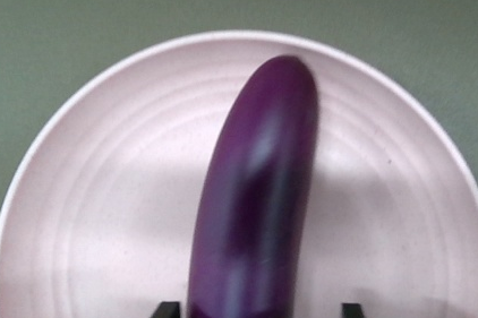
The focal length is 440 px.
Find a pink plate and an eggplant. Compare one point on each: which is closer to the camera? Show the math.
Pink plate: at (92, 249), depth ≈ 18.7 cm
Eggplant: at (250, 220), depth ≈ 15.1 cm
Depths: 15.1 < 18.7
Answer: eggplant
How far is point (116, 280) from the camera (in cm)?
18.8
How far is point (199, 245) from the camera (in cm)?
15.8
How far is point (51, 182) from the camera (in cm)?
17.8
